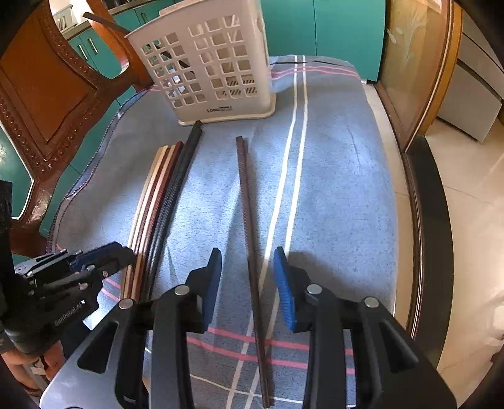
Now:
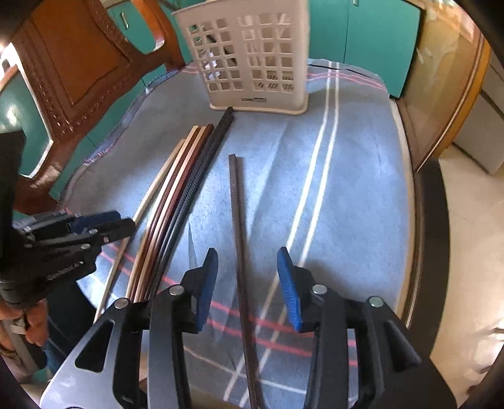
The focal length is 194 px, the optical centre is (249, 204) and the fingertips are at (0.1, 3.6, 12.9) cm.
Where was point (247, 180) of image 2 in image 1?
[219, 195]
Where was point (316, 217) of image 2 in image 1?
[292, 225]
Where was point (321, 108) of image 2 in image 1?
[290, 106]
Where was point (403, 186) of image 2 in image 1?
[385, 177]
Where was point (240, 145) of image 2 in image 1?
[211, 159]
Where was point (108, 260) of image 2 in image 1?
[108, 296]
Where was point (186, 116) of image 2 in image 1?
[156, 137]
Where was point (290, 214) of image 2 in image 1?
[264, 225]
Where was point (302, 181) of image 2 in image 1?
[274, 188]
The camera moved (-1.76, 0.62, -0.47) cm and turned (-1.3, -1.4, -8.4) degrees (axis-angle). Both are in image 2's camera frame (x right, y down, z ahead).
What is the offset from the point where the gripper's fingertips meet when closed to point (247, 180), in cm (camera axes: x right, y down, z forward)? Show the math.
In image 1: (219, 195)
Lens distortion: small
Corrected for the turn = (219, 195) rotated by (1.3, 1.4, 8.4) degrees = (226, 187)
Shift in x = 226 − 247 = -21 px
Pixels from centre = 226 − 249 = -23 px
Depth = (focal length × move right − pixels from centre × move ahead) ÷ shift = (194 × (-1.76) − (-23) × (-0.47)) ÷ (-21) = (-341.44 − 10.81) ÷ (-21) = -352.25 ÷ (-21) = 16.8 cm
Right of the camera = (x − centre x) × depth ÷ focal length = (247 − 249) × 16.8 ÷ 194 = -0.2 cm
Down from the camera = (y − centre y) × depth ÷ focal length = (180 − 204) × 16.8 ÷ 194 = -2.1 cm
Offset = (right, down, depth) − fingertips = (-0.2, -2.1, 16.8) − (0.1, 3.6, 12.9) = (-0.3, -5.7, 3.9) cm
If I closed now, would that point be between the fingertips? no
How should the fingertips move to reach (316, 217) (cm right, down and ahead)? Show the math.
In image 1: (292, 225)
Lens distortion: too large to triangulate
Depth by eye ≈ 13.4 cm
Right of the camera ≈ 4.8 cm
Down from the camera ≈ 0.9 cm
Offset = (right, down, depth) − fingertips = (4.8, 0.9, 13.4) − (0.1, 3.6, 12.9) = (4.7, -2.7, 0.5) cm
If I closed now, would that point be between the fingertips? no
